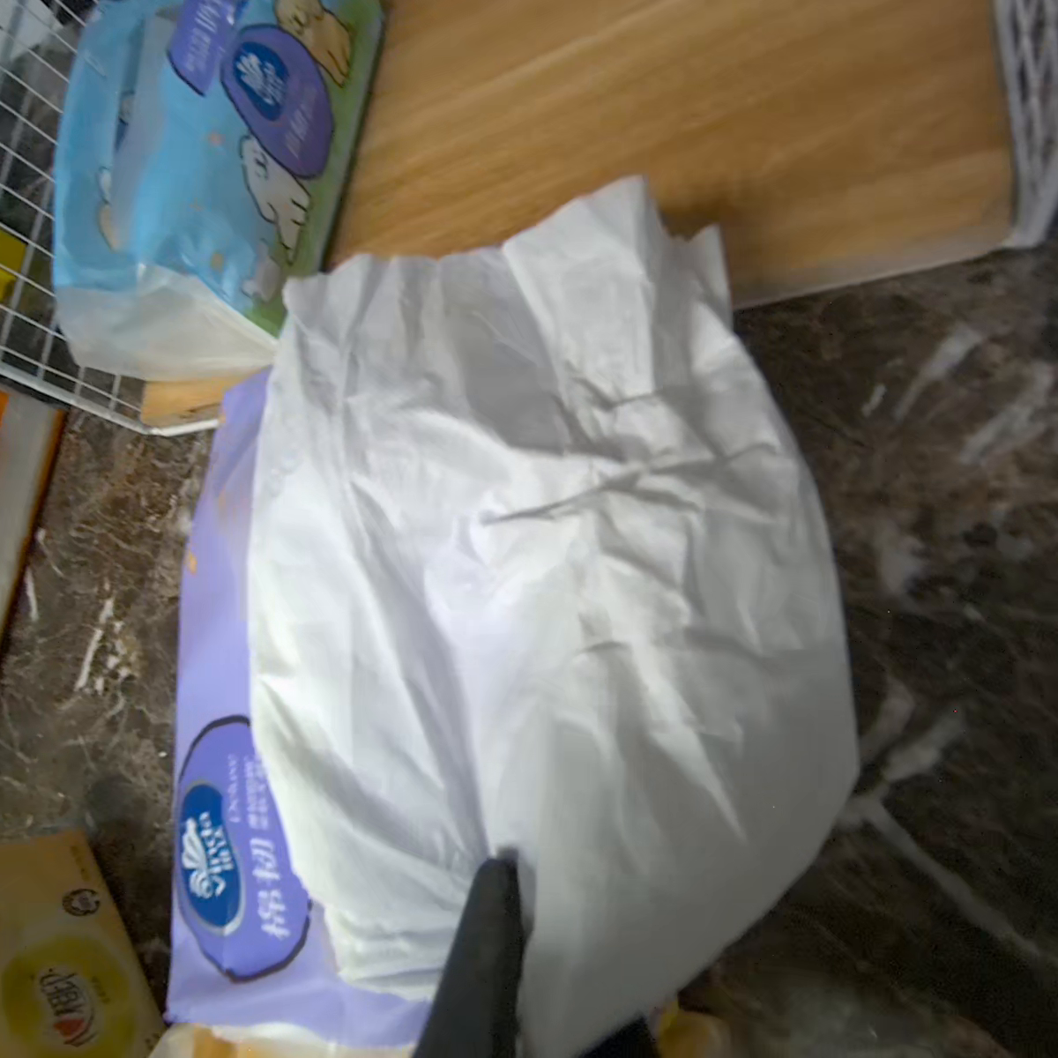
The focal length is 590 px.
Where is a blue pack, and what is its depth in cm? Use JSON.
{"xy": [215, 93], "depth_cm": 17.8}
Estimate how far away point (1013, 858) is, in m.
0.109
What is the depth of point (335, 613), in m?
0.093
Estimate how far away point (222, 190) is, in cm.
17.1
